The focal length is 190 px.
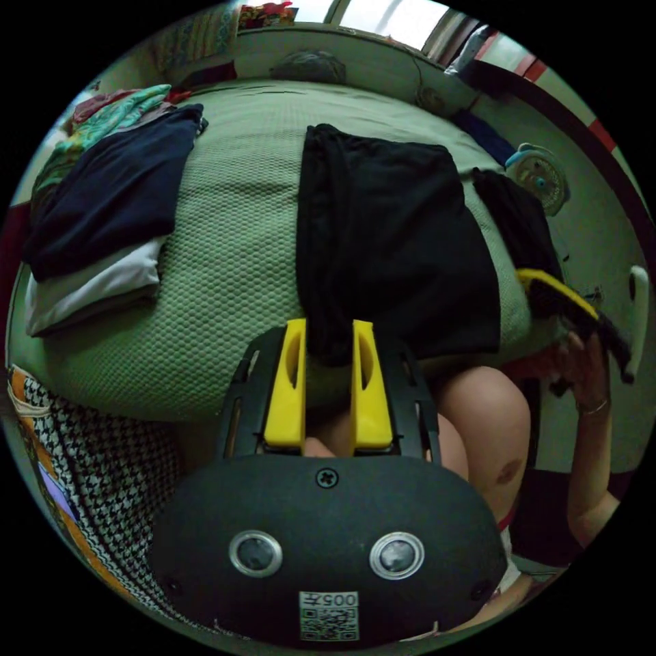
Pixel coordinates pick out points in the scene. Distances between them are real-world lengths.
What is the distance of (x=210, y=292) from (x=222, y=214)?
12.0 cm

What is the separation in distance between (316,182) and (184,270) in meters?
0.221

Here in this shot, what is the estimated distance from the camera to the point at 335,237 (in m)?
0.230

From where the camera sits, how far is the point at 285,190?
24.4 centimetres

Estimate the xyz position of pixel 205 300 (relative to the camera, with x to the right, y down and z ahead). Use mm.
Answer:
(-147, -39, 197)

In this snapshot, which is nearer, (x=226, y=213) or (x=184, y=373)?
(x=184, y=373)

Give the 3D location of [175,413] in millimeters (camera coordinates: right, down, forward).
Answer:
(-210, 108, 196)

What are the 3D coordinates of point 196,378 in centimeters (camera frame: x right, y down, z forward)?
(-15.9, 5.4, 19.2)

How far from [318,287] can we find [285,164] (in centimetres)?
24.4

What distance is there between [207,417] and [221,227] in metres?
0.256

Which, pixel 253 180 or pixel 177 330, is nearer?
pixel 177 330

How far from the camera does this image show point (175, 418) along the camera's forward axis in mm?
202

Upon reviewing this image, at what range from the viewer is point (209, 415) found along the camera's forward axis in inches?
8.37

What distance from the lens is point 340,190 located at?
22.9cm

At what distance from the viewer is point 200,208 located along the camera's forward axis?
204 mm

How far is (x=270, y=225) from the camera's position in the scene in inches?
9.08

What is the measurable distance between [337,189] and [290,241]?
104mm

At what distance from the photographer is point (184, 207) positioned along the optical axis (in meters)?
0.198

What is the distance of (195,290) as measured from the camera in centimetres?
19.4

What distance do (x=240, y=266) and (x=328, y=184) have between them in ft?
0.577

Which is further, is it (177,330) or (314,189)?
(314,189)
